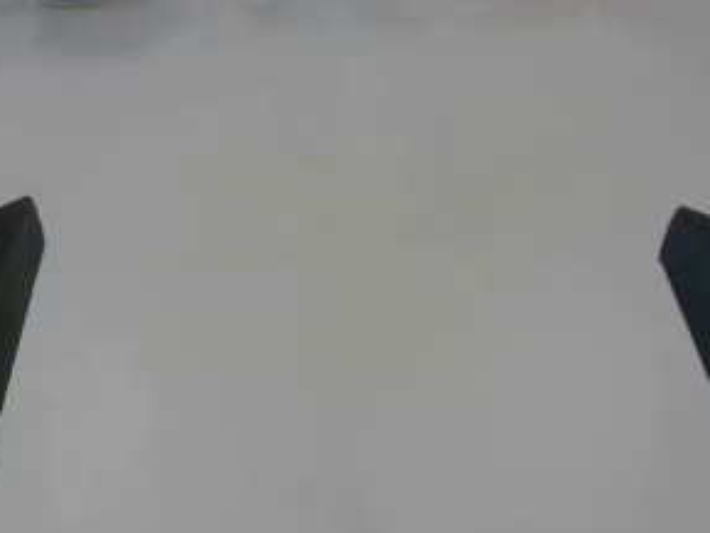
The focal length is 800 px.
Which of these is closer to the viewer: pixel 654,50 or pixel 291,485? Answer: pixel 291,485
need distance pixel 546,212 to pixel 612,244
Give it in millimetres. A rough figure will do. Answer: 31 millimetres
Tell me the distance from the viewpoint to pixel 546,212. Give it in millimetres. A rough figure will do. Answer: 350 millimetres
Hey, which is nearer the camera, pixel 612,244 or pixel 200,84? Answer: pixel 612,244
Find the distance between pixel 264,465 and the camera. Give it in millimetres. A rough figure will do. Answer: 255 millimetres
How far is pixel 499,362 from me, looking through this camera (millimetres)? A rough figure will do. Answer: 290 millimetres
